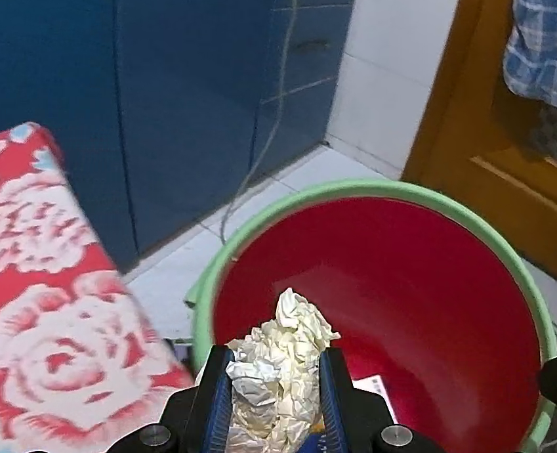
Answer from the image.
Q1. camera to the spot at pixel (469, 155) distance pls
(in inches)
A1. Estimated at 41.7 in.

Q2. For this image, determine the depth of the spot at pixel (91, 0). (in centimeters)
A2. Close to 47.7 cm.

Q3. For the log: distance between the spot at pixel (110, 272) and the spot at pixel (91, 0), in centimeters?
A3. Just about 48.0 cm.

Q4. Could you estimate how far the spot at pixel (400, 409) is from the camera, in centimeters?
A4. Close to 40.3 cm.

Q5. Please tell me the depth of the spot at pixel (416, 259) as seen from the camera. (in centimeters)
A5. About 33.6 cm from the camera.

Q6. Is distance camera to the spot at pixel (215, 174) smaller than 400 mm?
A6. No.

